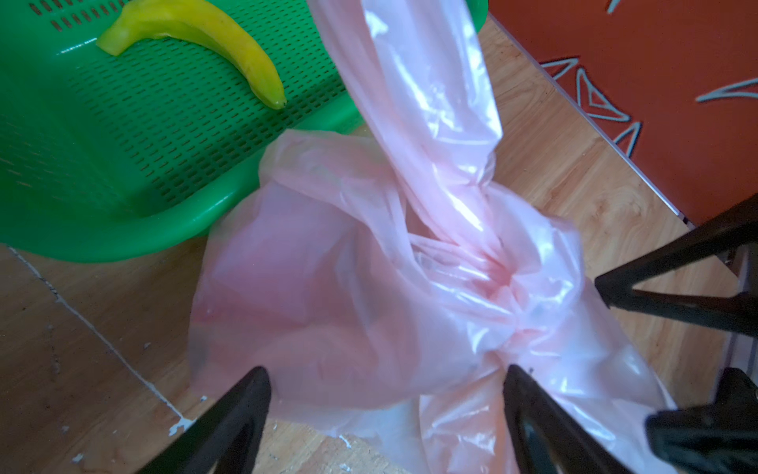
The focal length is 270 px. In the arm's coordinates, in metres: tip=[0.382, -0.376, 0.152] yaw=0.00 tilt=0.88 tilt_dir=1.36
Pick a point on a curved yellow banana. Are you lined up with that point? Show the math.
Curved yellow banana: pixel (190, 20)
Where the gripper would land if lowered vertically: (342, 360)
Gap right in the picture ≈ -0.152 m
Gap up in the picture ≈ 0.259 m
Picture right, in the arm's axes = (cos(yaw), sin(yaw)) = (cos(0.00), sin(0.00)) = (1.000, 0.000)
Picture up, in the arm's axes = (-sin(yaw), cos(yaw)) = (0.000, 1.000)
Move = gap right × picture right + gap up × picture up = -0.152 × (1.000, 0.000) + 0.259 × (0.000, 1.000) = (-0.152, 0.259) m
Target = tip + move = (0.382, -0.376) + (-0.152, 0.259) = (0.230, -0.117) m
Length of the move = √((-0.152)² + 0.259²) = 0.300 m
Lined up (within 0.02 m)? 0.300 ≥ 0.02, so no
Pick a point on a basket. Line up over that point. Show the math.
Basket: pixel (135, 137)
Where the gripper would land if lowered vertically: (342, 360)
Gap right in the picture ≈ -0.181 m
Gap up in the picture ≈ 0.161 m
Picture right, in the arm's axes = (cos(yaw), sin(yaw)) = (cos(0.00), sin(0.00)) = (1.000, 0.000)
Picture up, in the arm's axes = (-sin(yaw), cos(yaw)) = (0.000, 1.000)
Move = gap right × picture right + gap up × picture up = -0.181 × (1.000, 0.000) + 0.161 × (0.000, 1.000) = (-0.181, 0.161) m
Target = tip + move = (0.382, -0.376) + (-0.181, 0.161) = (0.201, -0.215) m
Length of the move = √((-0.181)² + 0.161²) = 0.242 m
Already lined up (within 0.02 m)? 0.242 ≥ 0.02, so no
